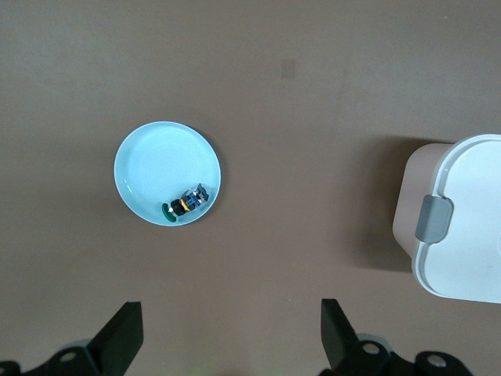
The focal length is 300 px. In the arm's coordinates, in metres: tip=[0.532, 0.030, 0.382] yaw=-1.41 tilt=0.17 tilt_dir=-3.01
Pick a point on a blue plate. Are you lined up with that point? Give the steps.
Blue plate: at (164, 158)
Going straight down, the gripper lands at: (247, 170)
Gap right in the picture ≈ -0.146 m
Gap up in the picture ≈ 0.025 m
Picture right, in the arm's axes = (cos(yaw), sin(yaw)) = (cos(-1.41), sin(-1.41)) = (0.160, -0.987)
Picture up, in the arm's axes = (-sin(yaw), cos(yaw)) = (0.987, 0.160)
Move = gap right · picture right + gap up · picture up = -0.146 · (0.160, -0.987) + 0.025 · (0.987, 0.160) = (0.001, 0.148) m
Goal = tip + move = (0.532, 0.030) + (0.001, 0.148) = (0.533, 0.178) m
Distance to move = √(0.001² + 0.148²) = 0.148 m
Lined up (within 0.02 m)? 0.148 ≥ 0.02, so no
